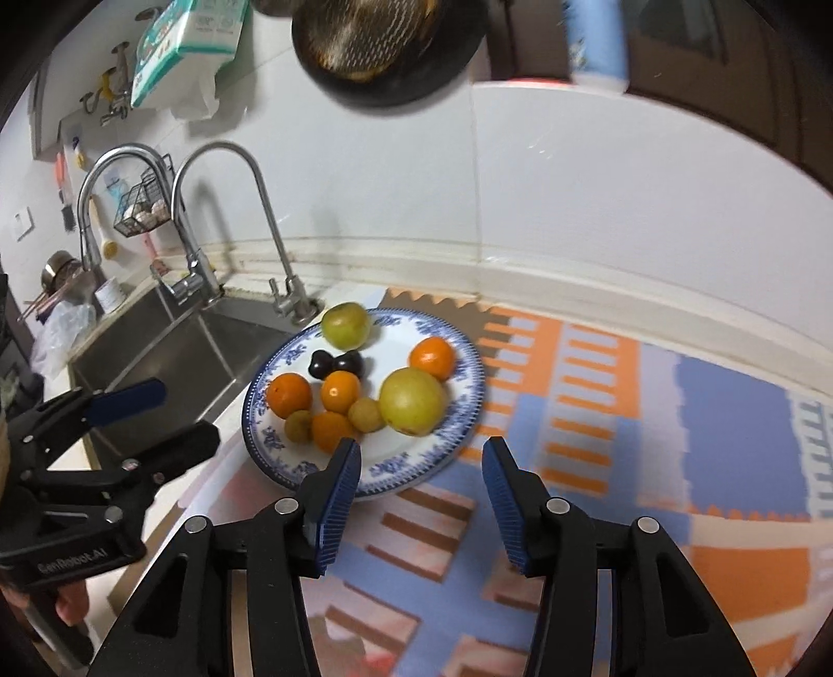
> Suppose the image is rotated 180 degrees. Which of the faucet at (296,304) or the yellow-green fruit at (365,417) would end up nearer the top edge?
The yellow-green fruit
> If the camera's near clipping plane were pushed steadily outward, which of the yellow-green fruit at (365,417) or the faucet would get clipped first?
The yellow-green fruit
